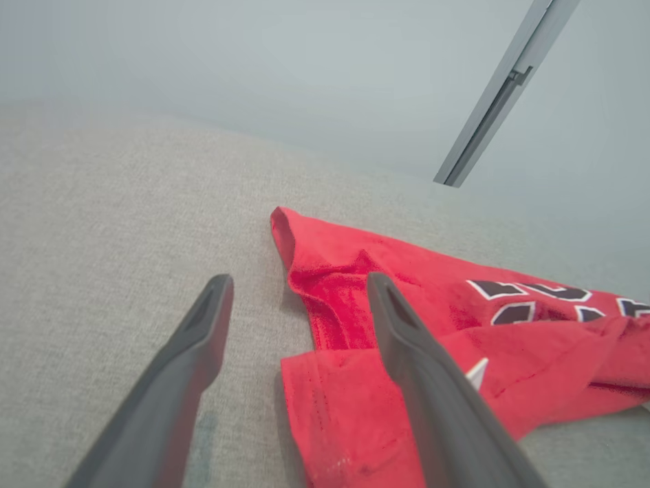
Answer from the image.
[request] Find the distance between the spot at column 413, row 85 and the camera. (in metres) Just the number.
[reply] 0.644
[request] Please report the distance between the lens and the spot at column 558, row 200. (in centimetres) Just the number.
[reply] 81.6
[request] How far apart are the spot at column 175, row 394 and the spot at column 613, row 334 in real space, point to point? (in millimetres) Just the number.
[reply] 215
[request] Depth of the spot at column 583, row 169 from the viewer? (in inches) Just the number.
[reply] 30.1
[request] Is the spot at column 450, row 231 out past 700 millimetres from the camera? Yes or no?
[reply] No
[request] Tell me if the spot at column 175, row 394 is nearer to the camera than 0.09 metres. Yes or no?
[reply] Yes
